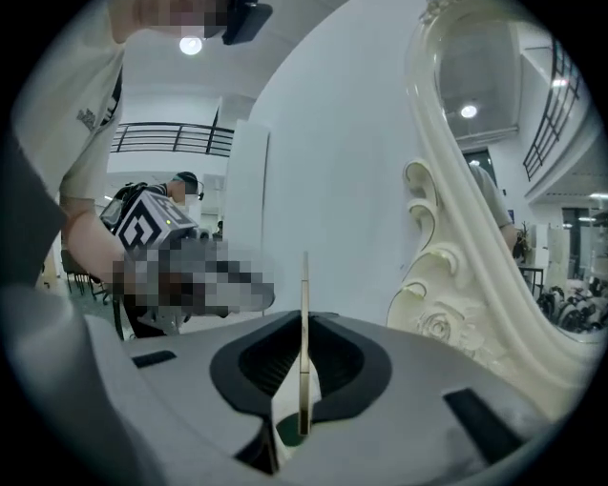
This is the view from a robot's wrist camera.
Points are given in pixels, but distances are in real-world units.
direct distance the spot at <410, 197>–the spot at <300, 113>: 643 mm
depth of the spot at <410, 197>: 209 mm
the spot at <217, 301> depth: 130 mm
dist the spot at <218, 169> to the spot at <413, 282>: 3816 mm
